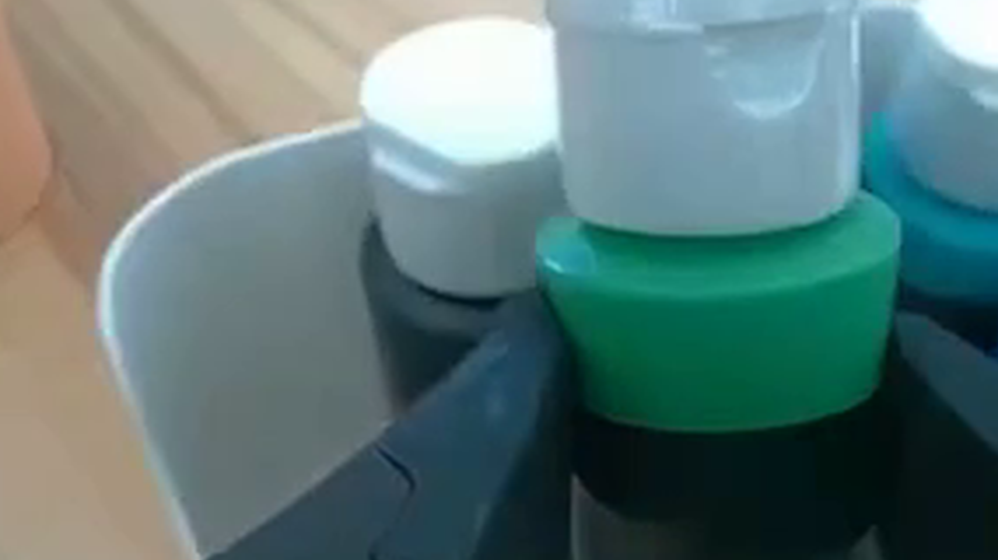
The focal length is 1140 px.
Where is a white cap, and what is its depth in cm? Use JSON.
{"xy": [456, 89], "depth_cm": 12.9}
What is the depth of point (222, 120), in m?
0.28
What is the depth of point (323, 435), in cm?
17.4
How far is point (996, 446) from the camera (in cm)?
7.7
